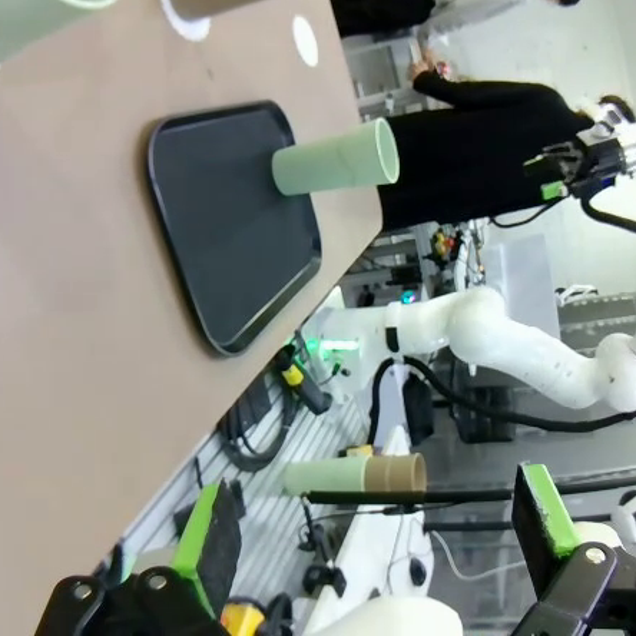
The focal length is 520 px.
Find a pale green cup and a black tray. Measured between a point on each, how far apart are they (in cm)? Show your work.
Pale green cup: pixel (361, 156), depth ≈ 64.2 cm
Black tray: pixel (242, 241), depth ≈ 61.4 cm
Difference in the image plane ≈ 18.1 cm
Depth difference = 64.2 - 61.4 = 2.8 cm
Total distance = √(difference in the image plane² + depth difference²) = √(18.1² + 2.8²) = 18.3 cm
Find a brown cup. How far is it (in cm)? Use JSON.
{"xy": [390, 474], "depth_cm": 83.7}
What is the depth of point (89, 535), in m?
0.344
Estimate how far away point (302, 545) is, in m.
0.913
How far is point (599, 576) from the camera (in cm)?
7.9
